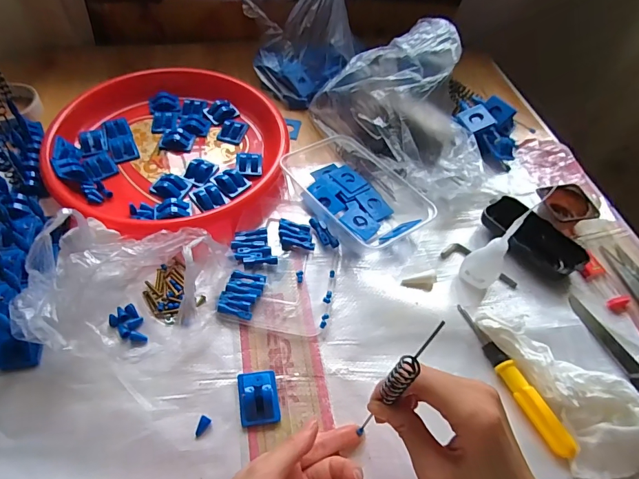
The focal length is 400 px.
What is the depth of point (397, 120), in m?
0.431
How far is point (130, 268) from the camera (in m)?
0.345
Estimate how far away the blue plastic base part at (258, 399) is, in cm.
34.6
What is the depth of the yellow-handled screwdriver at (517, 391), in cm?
36.1
